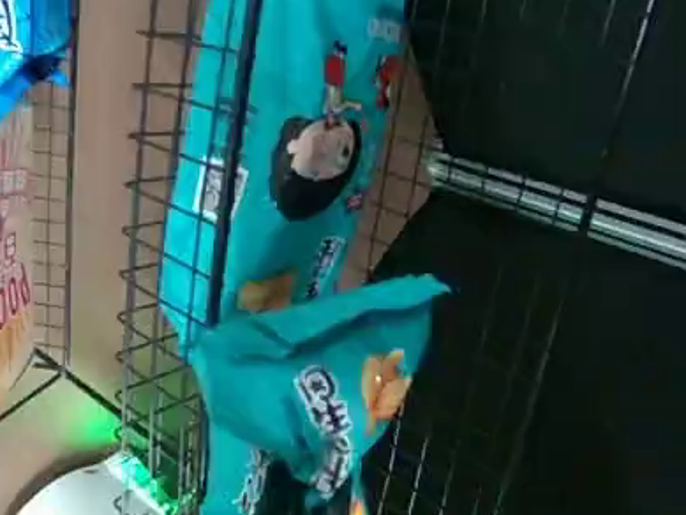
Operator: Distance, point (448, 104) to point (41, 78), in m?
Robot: roughly 0.667 metres
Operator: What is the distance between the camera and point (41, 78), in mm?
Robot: roughly 315 millimetres
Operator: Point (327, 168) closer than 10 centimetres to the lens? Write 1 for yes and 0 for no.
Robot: 0
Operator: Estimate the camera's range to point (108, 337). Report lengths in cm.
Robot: roughly 63.7 centimetres
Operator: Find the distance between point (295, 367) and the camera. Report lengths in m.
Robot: roughly 0.139 metres
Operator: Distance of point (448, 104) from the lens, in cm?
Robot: roughly 90.8 centimetres
